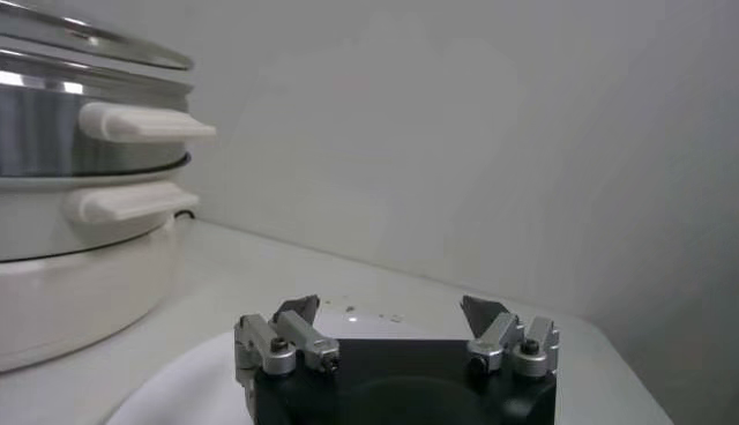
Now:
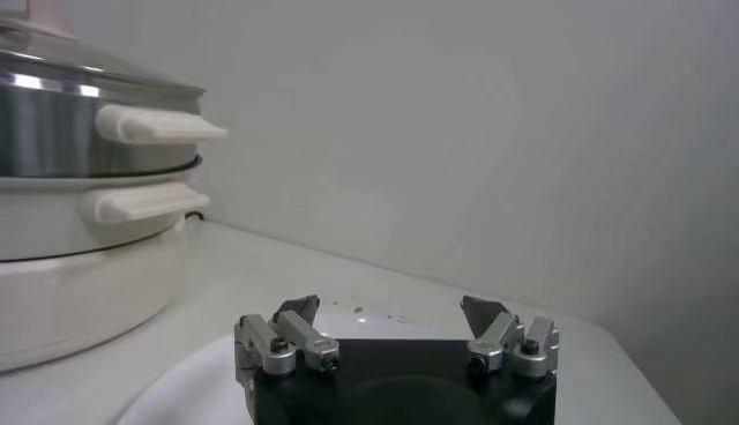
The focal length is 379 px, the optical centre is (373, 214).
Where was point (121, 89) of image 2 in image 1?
[105, 86]
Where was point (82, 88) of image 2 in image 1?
[65, 85]
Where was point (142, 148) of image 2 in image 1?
[128, 147]
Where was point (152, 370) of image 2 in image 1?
[141, 372]
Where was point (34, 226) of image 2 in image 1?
[15, 227]
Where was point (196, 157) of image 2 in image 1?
[185, 156]
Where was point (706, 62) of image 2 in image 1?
[696, 60]
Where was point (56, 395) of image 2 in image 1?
[40, 399]
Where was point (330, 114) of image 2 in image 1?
[322, 112]
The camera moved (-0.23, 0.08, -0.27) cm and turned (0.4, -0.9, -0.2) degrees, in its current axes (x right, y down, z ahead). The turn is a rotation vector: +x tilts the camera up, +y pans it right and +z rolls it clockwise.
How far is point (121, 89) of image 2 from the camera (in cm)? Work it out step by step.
Match in image 1: (105, 86)
Lens distortion: small
Without the rotation = (105, 86) rotated by (-0.4, 0.9, 0.2) degrees = (115, 89)
Disparity in x = 115 - 121 = -6 px, too small to triangulate
Depth by eye ≈ 26.5 cm
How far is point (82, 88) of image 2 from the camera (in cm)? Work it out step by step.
Match in image 1: (65, 85)
Lens distortion: small
Without the rotation = (65, 85) rotated by (-0.4, 0.9, 0.2) degrees = (76, 88)
Disparity in x = 76 - 82 = -6 px, too small to triangulate
Depth by eye ≈ 24.5 cm
